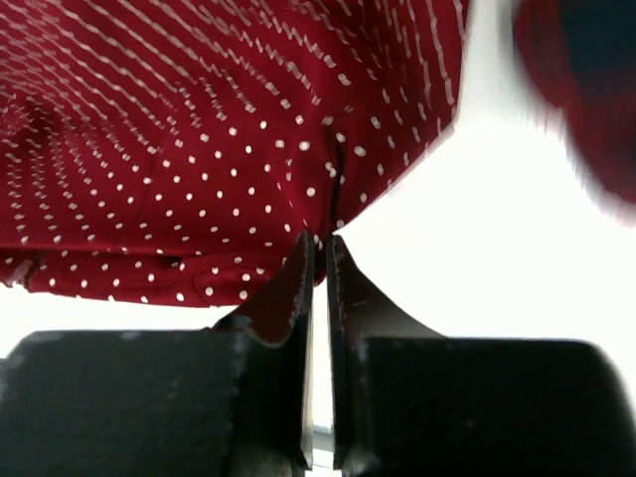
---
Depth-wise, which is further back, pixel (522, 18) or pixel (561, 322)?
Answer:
Pixel (561, 322).
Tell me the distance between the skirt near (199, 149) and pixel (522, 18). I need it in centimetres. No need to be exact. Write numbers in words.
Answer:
Nineteen centimetres.
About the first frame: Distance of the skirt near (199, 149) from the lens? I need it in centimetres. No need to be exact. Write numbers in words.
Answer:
Twenty-four centimetres.
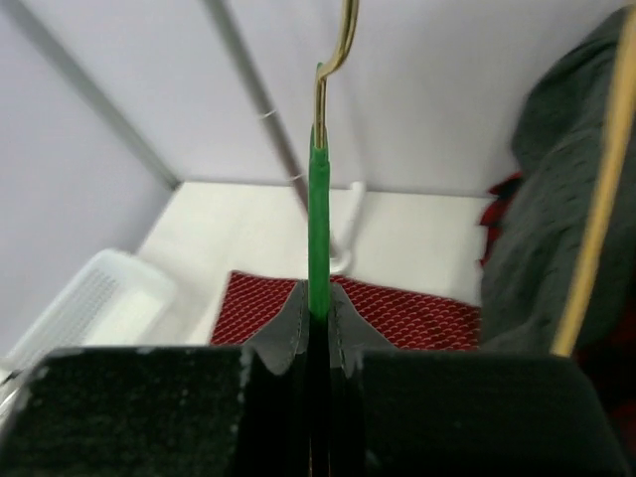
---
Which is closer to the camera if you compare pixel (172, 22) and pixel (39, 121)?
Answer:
Pixel (172, 22).
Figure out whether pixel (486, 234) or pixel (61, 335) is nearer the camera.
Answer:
Pixel (486, 234).
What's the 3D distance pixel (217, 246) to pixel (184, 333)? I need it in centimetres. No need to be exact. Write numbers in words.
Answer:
Nineteen centimetres.
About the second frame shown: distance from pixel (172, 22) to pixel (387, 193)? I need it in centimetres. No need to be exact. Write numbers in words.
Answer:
Forty-eight centimetres.
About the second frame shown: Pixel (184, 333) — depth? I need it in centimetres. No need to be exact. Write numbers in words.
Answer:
Seventy-three centimetres.
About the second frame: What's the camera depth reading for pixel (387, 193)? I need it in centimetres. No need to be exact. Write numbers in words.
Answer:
Seventy-seven centimetres.
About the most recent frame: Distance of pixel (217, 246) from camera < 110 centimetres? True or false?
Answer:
True.
